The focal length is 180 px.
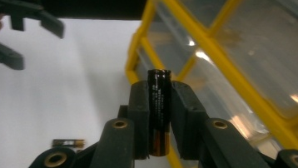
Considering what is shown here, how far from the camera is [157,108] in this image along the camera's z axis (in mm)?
95

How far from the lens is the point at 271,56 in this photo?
6.69 inches

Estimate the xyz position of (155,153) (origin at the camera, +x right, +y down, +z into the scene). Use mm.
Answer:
(4, 36, 93)

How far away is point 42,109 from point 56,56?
0.14m

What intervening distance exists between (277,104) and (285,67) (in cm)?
3.3

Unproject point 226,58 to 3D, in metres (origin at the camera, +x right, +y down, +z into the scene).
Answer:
(0.086, -0.028, 0.203)

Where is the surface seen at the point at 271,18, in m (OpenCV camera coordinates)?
(0.110, -0.059, 0.167)

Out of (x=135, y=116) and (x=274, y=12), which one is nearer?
(x=135, y=116)

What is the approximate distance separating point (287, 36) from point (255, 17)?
33 mm

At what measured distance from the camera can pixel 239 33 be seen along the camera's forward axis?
0.19 metres

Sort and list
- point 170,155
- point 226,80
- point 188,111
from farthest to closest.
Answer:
point 170,155 → point 226,80 → point 188,111

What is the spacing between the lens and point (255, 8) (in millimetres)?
175

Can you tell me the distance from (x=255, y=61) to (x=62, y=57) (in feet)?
1.23

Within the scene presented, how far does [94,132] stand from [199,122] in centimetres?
28.1

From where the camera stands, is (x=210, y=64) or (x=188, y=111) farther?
(x=210, y=64)

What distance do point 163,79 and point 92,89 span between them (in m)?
0.30

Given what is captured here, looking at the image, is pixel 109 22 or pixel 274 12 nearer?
pixel 274 12

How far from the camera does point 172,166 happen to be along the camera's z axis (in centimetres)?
31.2

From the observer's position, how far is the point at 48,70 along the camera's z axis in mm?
368

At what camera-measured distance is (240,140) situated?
0.204 feet

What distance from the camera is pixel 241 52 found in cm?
19.2

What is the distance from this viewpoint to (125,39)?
51.1 centimetres

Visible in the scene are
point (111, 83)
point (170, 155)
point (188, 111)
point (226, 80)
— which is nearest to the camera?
point (188, 111)
